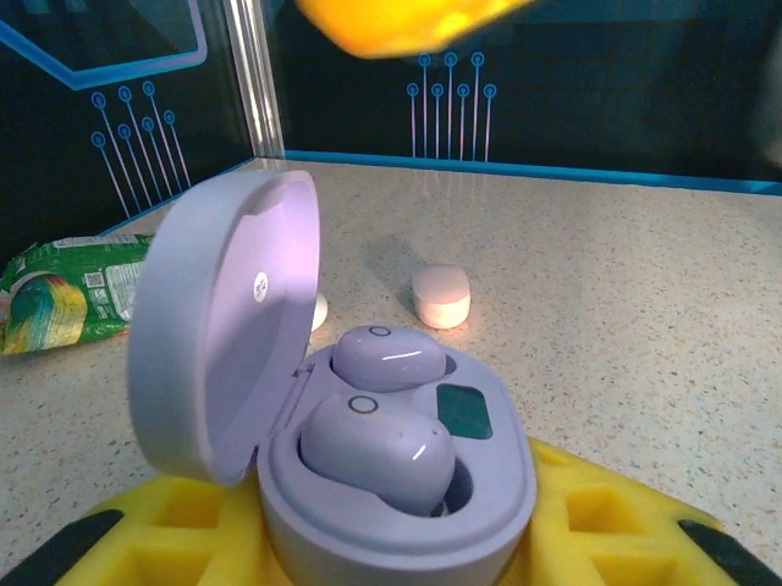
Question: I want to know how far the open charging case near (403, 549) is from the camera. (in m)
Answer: 0.052 m

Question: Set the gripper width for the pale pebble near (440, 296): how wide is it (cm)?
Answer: 4.1 cm

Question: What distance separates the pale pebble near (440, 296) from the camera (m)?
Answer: 0.334 m

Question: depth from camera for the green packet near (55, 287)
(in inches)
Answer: 13.7 in

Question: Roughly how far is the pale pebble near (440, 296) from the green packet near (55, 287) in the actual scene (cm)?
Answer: 28.3 cm

